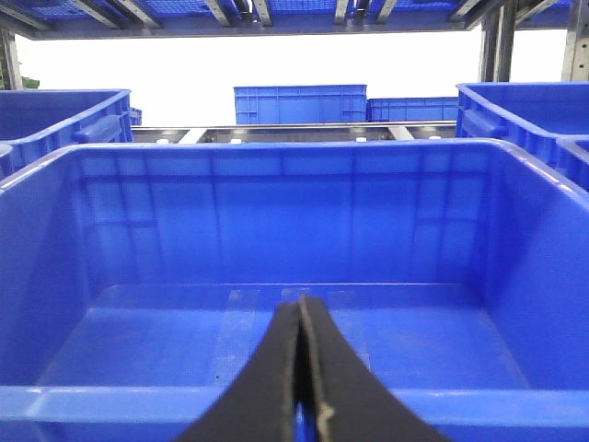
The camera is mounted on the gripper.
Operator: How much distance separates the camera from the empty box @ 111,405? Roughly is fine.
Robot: roughly 17 cm
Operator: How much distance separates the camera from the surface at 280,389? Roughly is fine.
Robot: roughly 8 cm
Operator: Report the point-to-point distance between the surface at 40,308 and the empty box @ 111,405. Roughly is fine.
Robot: roughly 26 cm
